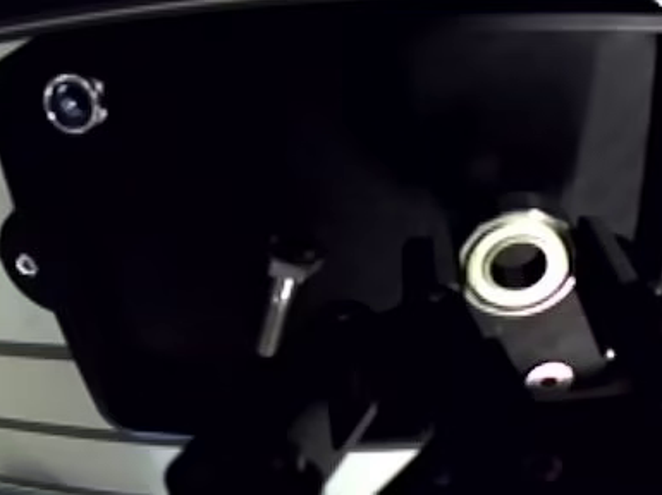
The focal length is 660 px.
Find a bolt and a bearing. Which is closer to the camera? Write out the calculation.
Bolt: pixel (281, 299), depth ≈ 19.8 cm
Bearing: pixel (478, 268), depth ≈ 17.6 cm
Comparison: 17.6 < 19.8
Closer to the camera: bearing
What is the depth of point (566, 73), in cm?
17.0
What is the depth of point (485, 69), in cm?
16.9
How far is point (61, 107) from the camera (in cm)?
16.6
